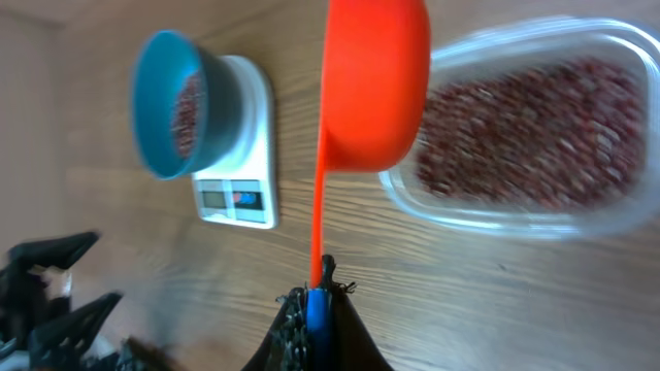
The scoop at (x=376, y=83) is at a depth of 10 cm.
In camera coordinates, the point at (x=154, y=68) has a depth of 42 cm.
Weighing the point at (x=493, y=175) against the point at (x=230, y=129) for camera distance, the nearer is the point at (x=493, y=175).
Given the point at (x=64, y=187) and the point at (x=257, y=102), the farther one from the lens is the point at (x=64, y=187).
The image puts the point at (x=595, y=79) at a depth of 20 cm.
The camera sees the point at (x=639, y=272) at a depth of 22 cm.
The straight-line distance between the point at (x=154, y=68) and the scoop at (x=376, y=83) is 41 cm.
